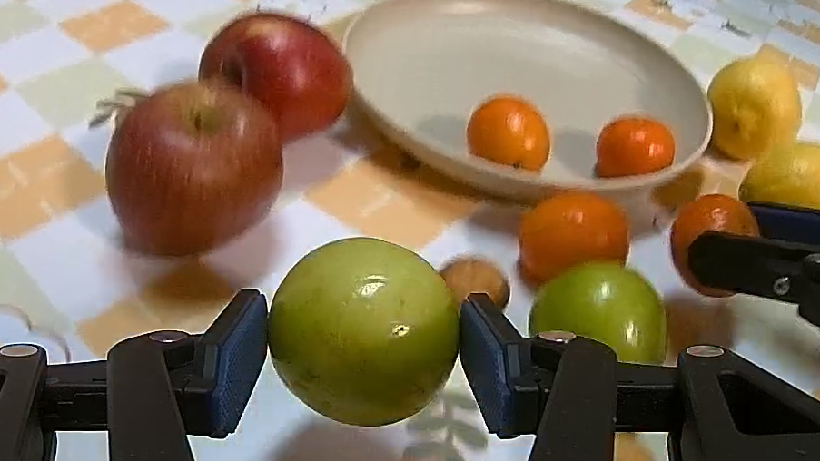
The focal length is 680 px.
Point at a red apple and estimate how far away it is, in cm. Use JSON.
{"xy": [193, 161], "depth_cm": 22.5}
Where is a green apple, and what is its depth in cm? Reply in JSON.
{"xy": [360, 320], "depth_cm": 13.9}
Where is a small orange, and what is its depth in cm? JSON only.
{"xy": [567, 230], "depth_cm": 24.3}
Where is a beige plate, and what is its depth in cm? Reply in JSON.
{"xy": [426, 54], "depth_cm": 38.1}
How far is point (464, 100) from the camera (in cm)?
35.5
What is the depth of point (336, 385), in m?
0.141
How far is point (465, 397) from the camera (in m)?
0.213
